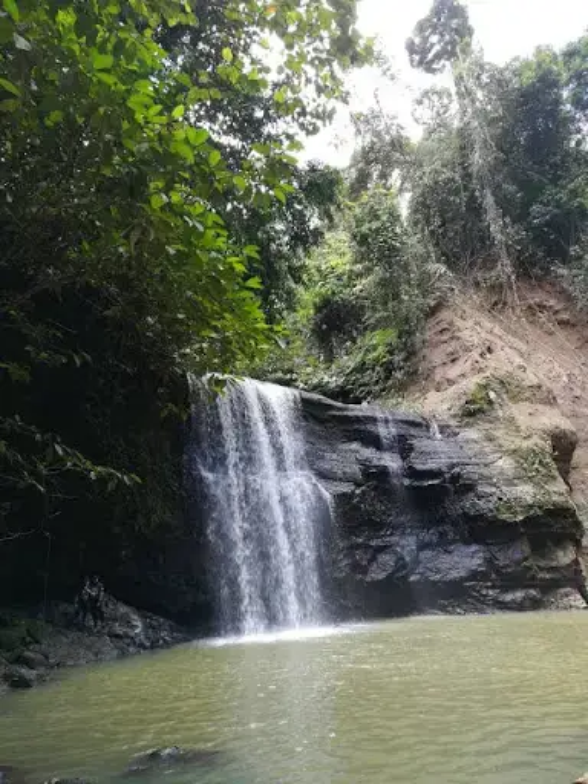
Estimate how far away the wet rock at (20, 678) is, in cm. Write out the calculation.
Endpoints: (3, 677), (37, 677)
Real span: about 29.6 cm
Apparent span = 37 - 3 = 34 px
Focal length: about 700 px
Distance from the camera = focal length * real span / apparent span = 700 * 29.6 / 34 = 609.4 cm
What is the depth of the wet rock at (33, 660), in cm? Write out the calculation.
Endpoints: (20, 654), (47, 665)
Real span: about 29.1 cm
Apparent span = sqrt((47 - 20)^2 + (665 - 654)^2) = 29 px
Distance from the camera = focal length * real span / apparent span = 700 * 29.1 / 29 = 702.4 cm
